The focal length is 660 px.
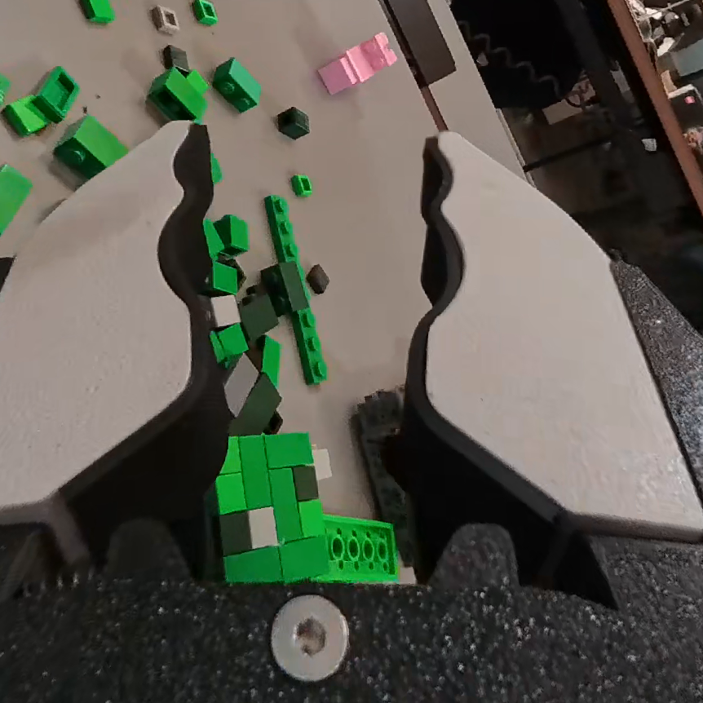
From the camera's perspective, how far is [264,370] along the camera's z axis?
0.196 m

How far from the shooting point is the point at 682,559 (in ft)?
0.219

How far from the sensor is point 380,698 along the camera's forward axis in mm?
54

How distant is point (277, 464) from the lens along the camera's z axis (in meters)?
0.173

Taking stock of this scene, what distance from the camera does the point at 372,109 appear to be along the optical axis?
321 millimetres

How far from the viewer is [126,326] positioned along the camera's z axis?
81 mm

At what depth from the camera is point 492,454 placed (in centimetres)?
7.2
